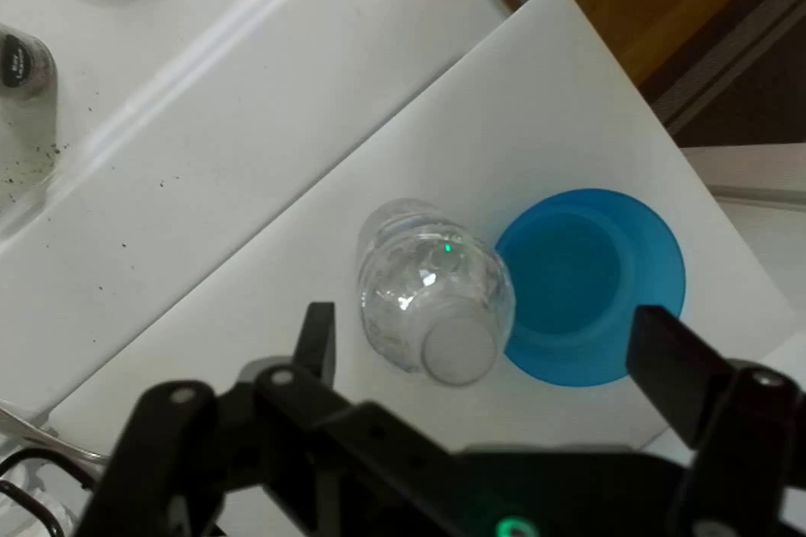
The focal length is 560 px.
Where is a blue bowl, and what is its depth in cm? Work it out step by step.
Pixel: (592, 283)
Opposite edges: (584, 189), (602, 384)
Size in the image = sqrt((602 - 584)^2 + (384 - 189)^2) = 196 px
Actual size ≈ 12.2 cm
Distance from the camera = focal length * actual size / size in the image = 560 * 12.2 / 196 = 34.9 cm
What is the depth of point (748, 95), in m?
1.309
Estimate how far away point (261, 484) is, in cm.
11.8
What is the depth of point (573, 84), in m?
0.352
